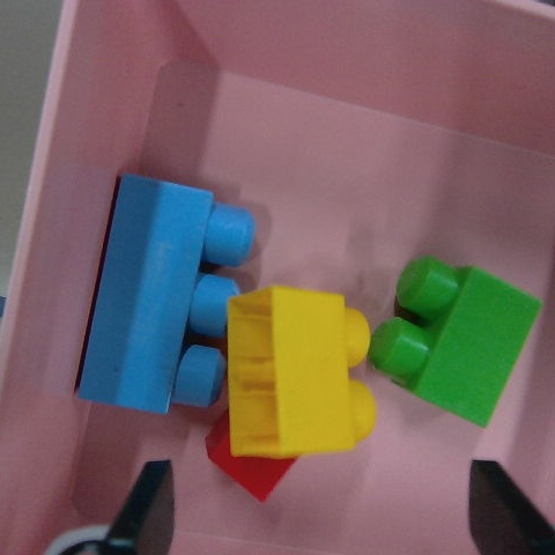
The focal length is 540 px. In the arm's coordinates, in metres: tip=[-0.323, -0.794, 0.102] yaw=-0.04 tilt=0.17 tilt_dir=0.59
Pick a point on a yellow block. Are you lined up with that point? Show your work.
Yellow block: at (294, 370)
Going straight down, the gripper lands at: (315, 452)
Offset right in the picture ≈ -0.006 m
Offset up in the picture ≈ 0.027 m
Picture right, in the arm's axes = (cos(yaw), sin(yaw)) = (cos(-0.04), sin(-0.04)) = (0.999, -0.040)
Picture up, in the arm's axes = (-sin(yaw), cos(yaw)) = (0.040, 0.999)
Move = offset right × picture right + offset up × picture up = -0.006 × (0.999, -0.040) + 0.027 × (0.040, 0.999) = (-0.005, 0.027) m
Target = tip + move = (-0.323, -0.794) + (-0.005, 0.027) = (-0.328, -0.767) m
Length of the move = √((-0.005)² + 0.027²) = 0.027 m
Lined up (within 0.02 m)? 0.027 ≥ 0.02, so no
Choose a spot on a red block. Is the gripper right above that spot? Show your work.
Red block: at (253, 468)
Going straight down, the gripper lands at: (315, 452)
Offset right in the picture ≈ -0.017 m
Offset up in the picture ≈ -0.026 m
Picture right, in the arm's axes = (cos(yaw), sin(yaw)) = (cos(-0.04), sin(-0.04)) = (0.999, -0.040)
Picture up, in the arm's axes = (-sin(yaw), cos(yaw)) = (0.040, 0.999)
Move = offset right × picture right + offset up × picture up = -0.017 × (0.999, -0.040) + (-0.026) × (0.040, 0.999) = (-0.018, -0.025) m
Target = tip + move = (-0.323, -0.794) + (-0.018, -0.025) = (-0.341, -0.819) m
Length of the move = √((-0.018)² + (-0.025)²) = 0.031 m
Lined up (within 0.02 m)? 0.031 ≥ 0.02, so no
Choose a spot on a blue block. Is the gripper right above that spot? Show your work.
Blue block: at (156, 305)
Going straight down, the gripper lands at: (315, 452)
Offset right in the picture ≈ -0.056 m
Offset up in the picture ≈ 0.048 m
Picture right, in the arm's axes = (cos(yaw), sin(yaw)) = (cos(-0.04), sin(-0.04)) = (0.999, -0.040)
Picture up, in the arm's axes = (-sin(yaw), cos(yaw)) = (0.040, 0.999)
Move = offset right × picture right + offset up × picture up = -0.056 × (0.999, -0.040) + 0.048 × (0.040, 0.999) = (-0.054, 0.050) m
Target = tip + move = (-0.323, -0.794) + (-0.054, 0.050) = (-0.377, -0.744) m
Length of the move = √((-0.054)² + 0.050²) = 0.074 m
Lined up (within 0.02 m)? 0.074 ≥ 0.02, so no
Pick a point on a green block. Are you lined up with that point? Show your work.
Green block: at (467, 340)
Going straight down, the gripper lands at: (315, 452)
Offset right in the picture ≈ 0.079 m
Offset up in the picture ≈ 0.028 m
Picture right, in the arm's axes = (cos(yaw), sin(yaw)) = (cos(-0.04), sin(-0.04)) = (0.999, -0.040)
Picture up, in the arm's axes = (-sin(yaw), cos(yaw)) = (0.040, 0.999)
Move = offset right × picture right + offset up × picture up = 0.079 × (0.999, -0.040) + 0.028 × (0.040, 0.999) = (0.080, 0.025) m
Target = tip + move = (-0.323, -0.794) + (0.080, 0.025) = (-0.243, -0.769) m
Length of the move = √(0.080² + 0.025²) = 0.084 m
Lined up (within 0.02 m)? 0.084 ≥ 0.02, so no
